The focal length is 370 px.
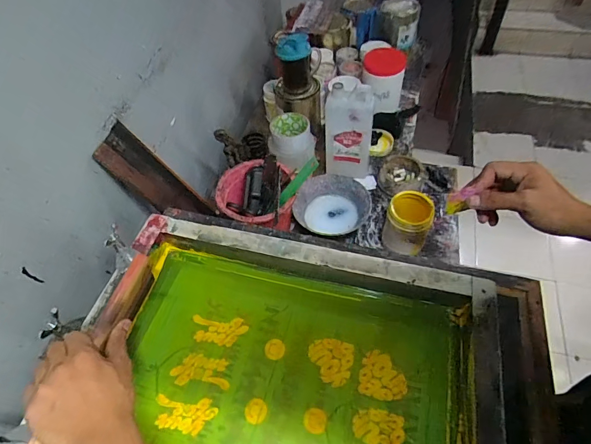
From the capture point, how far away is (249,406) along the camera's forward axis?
1.485ft

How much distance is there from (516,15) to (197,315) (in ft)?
8.300

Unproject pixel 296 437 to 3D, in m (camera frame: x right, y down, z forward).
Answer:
(0.001, 0.248, 0.431)

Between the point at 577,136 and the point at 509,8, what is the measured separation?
0.857m

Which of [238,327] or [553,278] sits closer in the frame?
[238,327]

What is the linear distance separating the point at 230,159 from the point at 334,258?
35.9 cm

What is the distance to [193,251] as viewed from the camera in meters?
0.585

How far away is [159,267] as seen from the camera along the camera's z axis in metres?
0.575

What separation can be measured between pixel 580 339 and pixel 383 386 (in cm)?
144.9

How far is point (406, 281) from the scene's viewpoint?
0.501 m

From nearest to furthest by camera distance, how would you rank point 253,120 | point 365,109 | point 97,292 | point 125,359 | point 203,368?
point 125,359 → point 203,368 → point 97,292 → point 365,109 → point 253,120

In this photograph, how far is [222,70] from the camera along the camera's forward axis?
1.179m

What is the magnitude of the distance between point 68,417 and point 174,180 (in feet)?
1.509

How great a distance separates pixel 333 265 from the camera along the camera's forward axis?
0.521 metres

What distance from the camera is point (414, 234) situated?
66.5 cm

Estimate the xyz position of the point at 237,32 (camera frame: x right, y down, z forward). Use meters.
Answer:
(-0.166, -0.544, 1.079)

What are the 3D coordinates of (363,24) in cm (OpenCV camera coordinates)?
(19.0, -55.0, 104.5)

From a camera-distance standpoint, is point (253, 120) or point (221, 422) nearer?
point (221, 422)

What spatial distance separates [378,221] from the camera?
784mm

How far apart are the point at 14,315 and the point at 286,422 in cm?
41.2

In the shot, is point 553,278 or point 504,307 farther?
point 553,278

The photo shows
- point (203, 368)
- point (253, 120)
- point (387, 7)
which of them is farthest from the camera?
point (253, 120)

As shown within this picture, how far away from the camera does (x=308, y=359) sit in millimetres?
486
